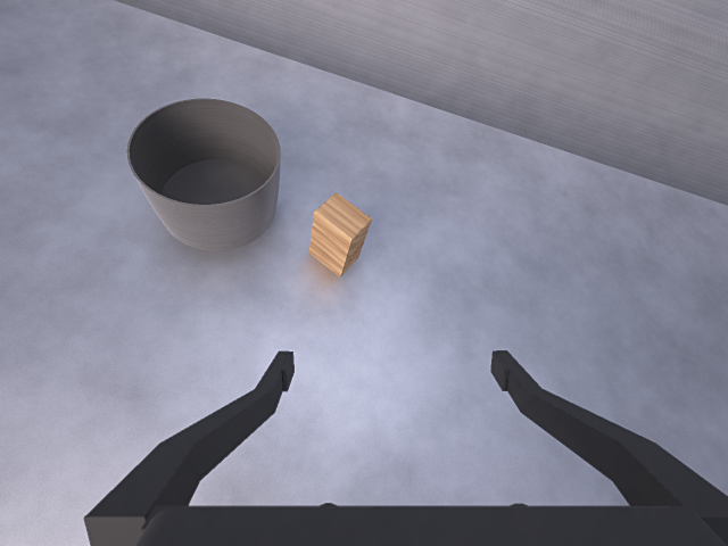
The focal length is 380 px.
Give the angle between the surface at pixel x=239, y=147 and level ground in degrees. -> 85 degrees
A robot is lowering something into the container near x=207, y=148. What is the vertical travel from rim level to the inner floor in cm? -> 6.0 cm
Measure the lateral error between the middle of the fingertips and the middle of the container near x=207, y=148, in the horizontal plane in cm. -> 20.2 cm
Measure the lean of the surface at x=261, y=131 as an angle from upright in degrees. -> 1 degree
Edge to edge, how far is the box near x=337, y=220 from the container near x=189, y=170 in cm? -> 3.8 cm
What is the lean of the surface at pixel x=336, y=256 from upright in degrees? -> 0 degrees
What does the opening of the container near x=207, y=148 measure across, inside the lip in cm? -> 10.0 cm
